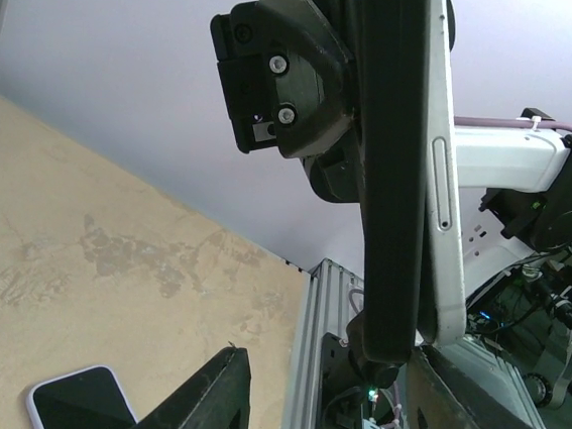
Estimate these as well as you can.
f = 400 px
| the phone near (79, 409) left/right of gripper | left |
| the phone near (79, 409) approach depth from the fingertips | 18.0 centimeters |
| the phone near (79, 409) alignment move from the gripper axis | 22.7 centimeters left and 23.5 centimeters down |
